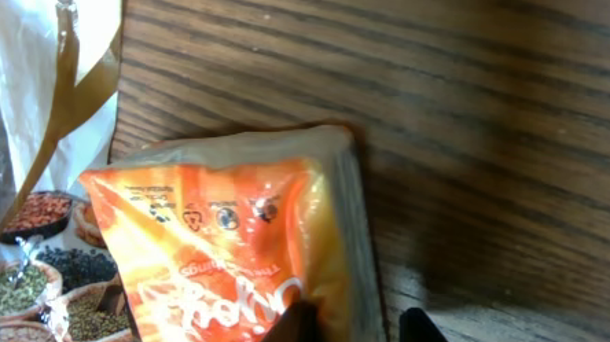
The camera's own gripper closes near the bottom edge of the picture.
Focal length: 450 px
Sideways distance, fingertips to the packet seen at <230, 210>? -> 2.6 centimetres to the left.
